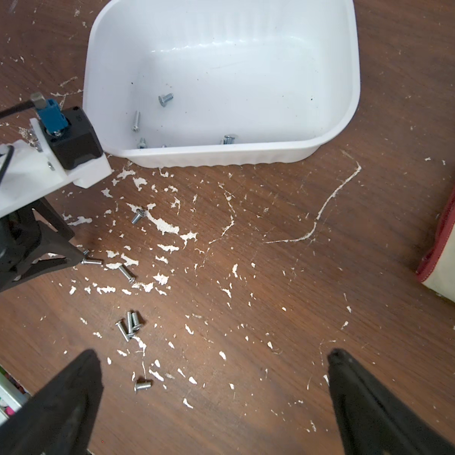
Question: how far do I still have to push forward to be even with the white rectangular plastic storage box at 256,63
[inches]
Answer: approx. 10.6 inches

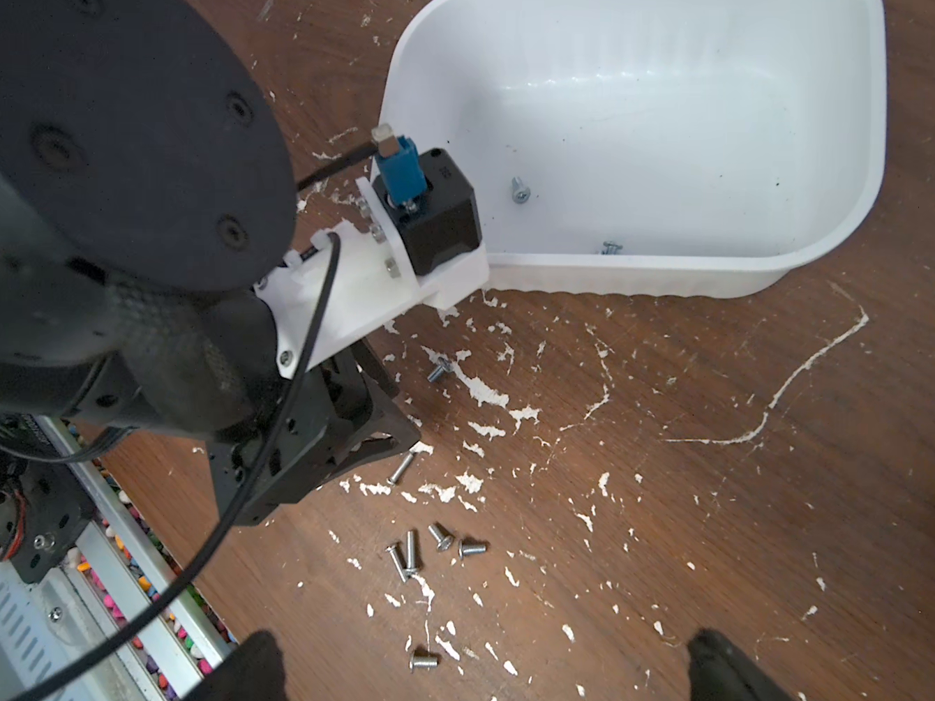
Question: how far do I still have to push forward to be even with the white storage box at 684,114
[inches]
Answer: approx. 10.6 inches

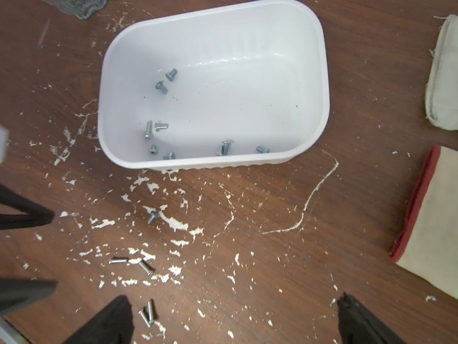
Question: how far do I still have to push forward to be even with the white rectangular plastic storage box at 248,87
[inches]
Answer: approx. 9.7 inches

